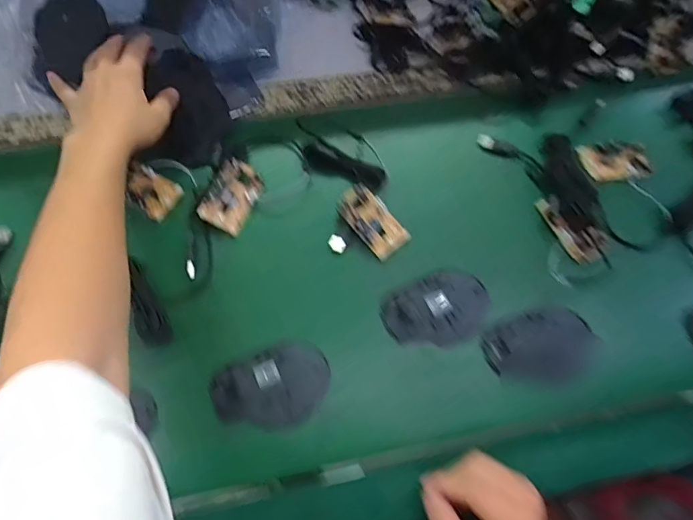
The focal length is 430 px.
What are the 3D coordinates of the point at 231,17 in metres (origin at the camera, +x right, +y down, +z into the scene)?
(-0.150, -0.316, 0.563)

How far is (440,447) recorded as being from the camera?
404mm

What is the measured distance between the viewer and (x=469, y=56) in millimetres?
583

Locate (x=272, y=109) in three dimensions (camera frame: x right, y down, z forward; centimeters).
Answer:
(-9.5, -19.2, 55.4)

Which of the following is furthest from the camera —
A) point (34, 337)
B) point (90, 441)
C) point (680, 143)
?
point (680, 143)

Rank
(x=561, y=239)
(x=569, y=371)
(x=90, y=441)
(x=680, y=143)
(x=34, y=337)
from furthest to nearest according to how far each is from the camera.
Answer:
1. (x=680, y=143)
2. (x=561, y=239)
3. (x=569, y=371)
4. (x=34, y=337)
5. (x=90, y=441)

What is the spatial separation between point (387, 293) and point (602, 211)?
0.266 meters

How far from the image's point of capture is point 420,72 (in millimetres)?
589

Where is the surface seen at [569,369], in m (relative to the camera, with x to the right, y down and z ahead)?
(0.225, 0.110, 0.435)

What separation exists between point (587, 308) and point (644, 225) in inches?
4.86

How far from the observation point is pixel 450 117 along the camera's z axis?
22.43 inches

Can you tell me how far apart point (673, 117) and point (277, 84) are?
0.536 m

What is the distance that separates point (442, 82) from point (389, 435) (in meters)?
0.457

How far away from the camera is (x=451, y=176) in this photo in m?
0.597

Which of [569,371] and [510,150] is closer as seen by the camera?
[569,371]

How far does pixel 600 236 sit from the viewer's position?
476 millimetres

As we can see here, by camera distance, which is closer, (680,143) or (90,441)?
(90,441)

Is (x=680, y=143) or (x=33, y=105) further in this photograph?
(x=680, y=143)

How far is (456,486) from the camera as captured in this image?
0.340 meters

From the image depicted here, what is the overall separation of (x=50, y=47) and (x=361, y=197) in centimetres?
42.7

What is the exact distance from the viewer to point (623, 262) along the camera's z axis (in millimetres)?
464

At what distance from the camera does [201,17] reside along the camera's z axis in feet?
1.865

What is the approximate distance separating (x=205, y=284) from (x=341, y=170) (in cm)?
19.9
